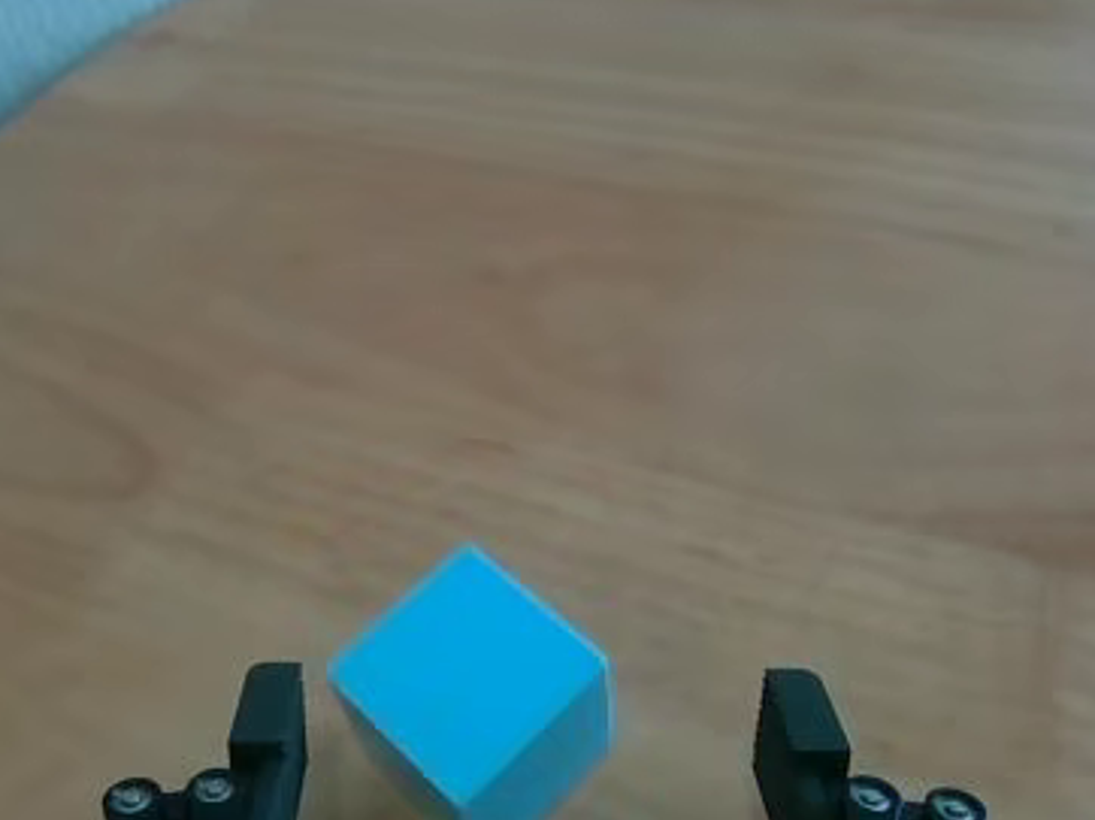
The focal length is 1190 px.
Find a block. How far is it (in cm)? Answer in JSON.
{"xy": [476, 691], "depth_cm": 17.1}
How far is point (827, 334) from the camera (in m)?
0.245
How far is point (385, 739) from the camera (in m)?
0.171
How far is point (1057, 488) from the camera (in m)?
0.214
